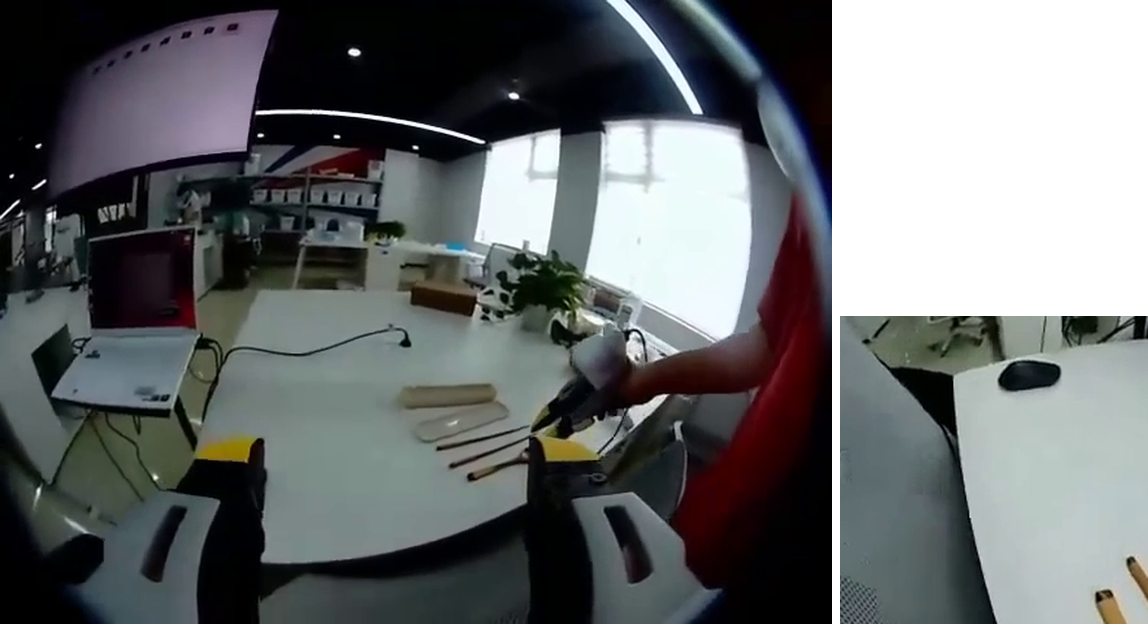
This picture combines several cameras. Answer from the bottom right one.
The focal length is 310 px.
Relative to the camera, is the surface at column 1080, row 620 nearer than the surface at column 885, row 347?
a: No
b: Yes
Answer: b
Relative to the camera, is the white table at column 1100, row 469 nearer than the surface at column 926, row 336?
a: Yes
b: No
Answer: a
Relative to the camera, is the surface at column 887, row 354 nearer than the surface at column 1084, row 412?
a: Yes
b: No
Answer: b
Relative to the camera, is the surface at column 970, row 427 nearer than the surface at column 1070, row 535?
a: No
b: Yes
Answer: a
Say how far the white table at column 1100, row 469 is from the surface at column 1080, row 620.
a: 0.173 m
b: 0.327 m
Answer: a
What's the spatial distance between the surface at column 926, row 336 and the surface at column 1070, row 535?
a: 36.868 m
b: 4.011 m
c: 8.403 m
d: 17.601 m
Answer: b
